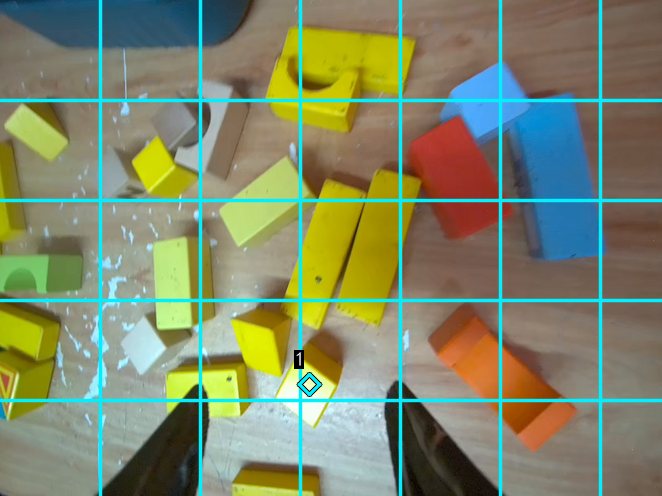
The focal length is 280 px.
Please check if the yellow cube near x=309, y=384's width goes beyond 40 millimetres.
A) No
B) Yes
A)

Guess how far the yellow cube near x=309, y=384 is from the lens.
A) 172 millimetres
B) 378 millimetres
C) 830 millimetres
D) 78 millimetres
A)

